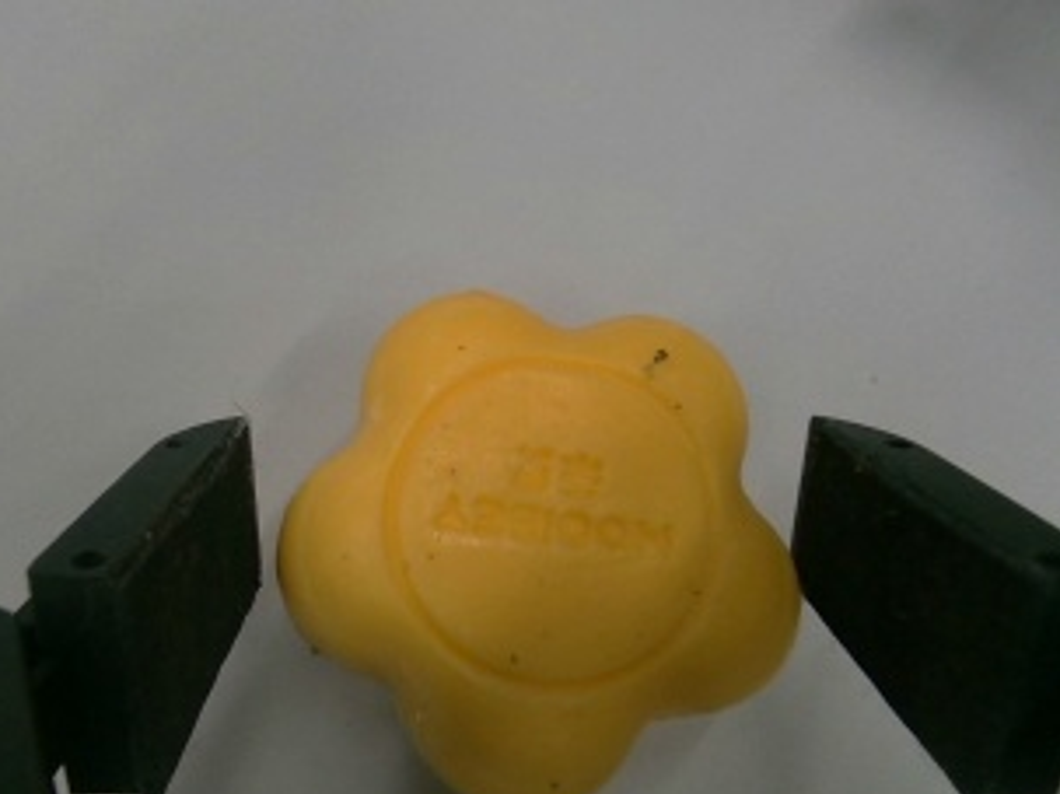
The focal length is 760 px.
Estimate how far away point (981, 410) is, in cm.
13.1
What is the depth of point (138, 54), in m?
0.146
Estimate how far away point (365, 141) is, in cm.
14.1
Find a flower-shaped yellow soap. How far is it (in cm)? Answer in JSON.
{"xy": [533, 557], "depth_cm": 8.6}
